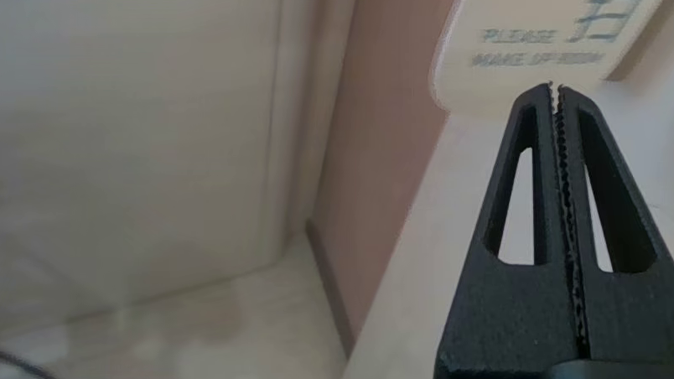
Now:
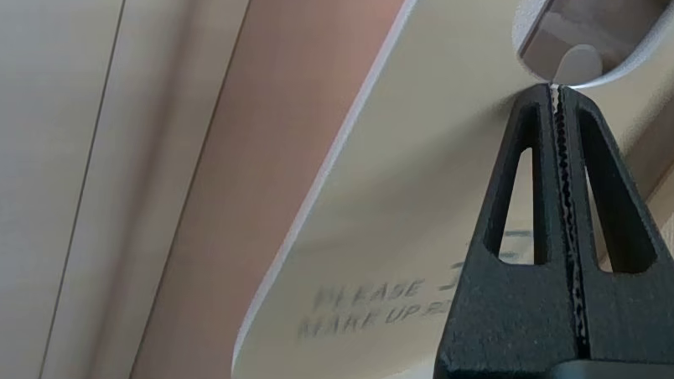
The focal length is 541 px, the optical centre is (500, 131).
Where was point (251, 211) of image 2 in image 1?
[401, 16]
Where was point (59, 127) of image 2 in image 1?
out of view
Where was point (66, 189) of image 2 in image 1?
out of view
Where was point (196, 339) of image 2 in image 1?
[368, 124]
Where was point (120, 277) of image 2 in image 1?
[309, 75]
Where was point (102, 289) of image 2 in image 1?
[298, 84]
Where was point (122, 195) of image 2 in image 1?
[305, 6]
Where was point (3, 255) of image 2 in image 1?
[234, 47]
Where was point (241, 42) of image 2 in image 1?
out of view
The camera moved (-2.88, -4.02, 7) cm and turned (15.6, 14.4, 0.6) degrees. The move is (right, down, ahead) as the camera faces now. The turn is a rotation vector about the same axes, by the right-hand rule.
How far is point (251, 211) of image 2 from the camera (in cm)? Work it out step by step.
Same point in image 1: (401, 16)
Lens distortion: small
With the camera's turn undone = (401, 16) rotated by (-15.6, -14.4, -0.6) degrees = (253, 164)
Disparity in y = 164 − 211 = -47 px
Pixels from centre = 164 − 131 = 33 px
Depth = (focal length × move down − pixels from centre × move ahead) / disparity = (541 × (-4.02) − 33 × 7) / (-47) = (-2174.82 − 231) / (-47) = -2405.82 / (-47) = 51.2 cm
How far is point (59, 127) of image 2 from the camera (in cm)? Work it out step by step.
Same point in image 1: out of view, so can't triangulate
Estimated depth ≈ 42.4 cm
